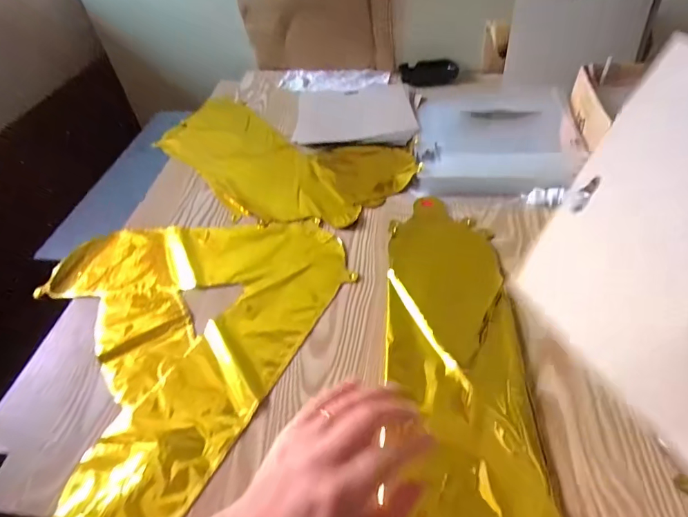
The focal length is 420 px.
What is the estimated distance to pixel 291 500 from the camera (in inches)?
9.03

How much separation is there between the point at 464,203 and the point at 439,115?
245 millimetres

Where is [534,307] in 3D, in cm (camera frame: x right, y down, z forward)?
(14.7, 3.8, 32.2)

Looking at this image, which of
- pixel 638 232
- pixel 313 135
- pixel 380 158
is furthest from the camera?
pixel 313 135

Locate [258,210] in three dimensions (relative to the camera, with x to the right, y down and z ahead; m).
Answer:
(-0.120, -0.067, 0.587)

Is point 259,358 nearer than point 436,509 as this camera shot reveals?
No

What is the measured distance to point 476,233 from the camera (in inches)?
20.57

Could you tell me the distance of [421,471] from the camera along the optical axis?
1.070 feet

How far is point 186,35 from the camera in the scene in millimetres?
1270

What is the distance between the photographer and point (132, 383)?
41.0 centimetres

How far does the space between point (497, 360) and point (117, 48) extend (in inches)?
47.72

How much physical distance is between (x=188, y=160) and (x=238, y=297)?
0.318 metres

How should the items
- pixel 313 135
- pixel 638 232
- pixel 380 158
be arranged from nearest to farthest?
pixel 638 232 → pixel 380 158 → pixel 313 135

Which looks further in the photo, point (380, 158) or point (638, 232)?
point (380, 158)

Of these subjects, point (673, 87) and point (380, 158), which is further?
point (380, 158)

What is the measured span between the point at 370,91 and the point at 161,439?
673 millimetres

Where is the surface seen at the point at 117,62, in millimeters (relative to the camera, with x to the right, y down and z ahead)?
(-605, -524, 1118)

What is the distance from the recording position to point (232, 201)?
0.605 metres

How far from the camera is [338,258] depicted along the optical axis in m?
0.509

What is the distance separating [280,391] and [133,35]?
3.825ft

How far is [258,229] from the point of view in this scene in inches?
21.87

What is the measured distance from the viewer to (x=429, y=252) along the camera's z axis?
0.504m

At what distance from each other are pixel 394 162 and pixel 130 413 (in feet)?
1.545
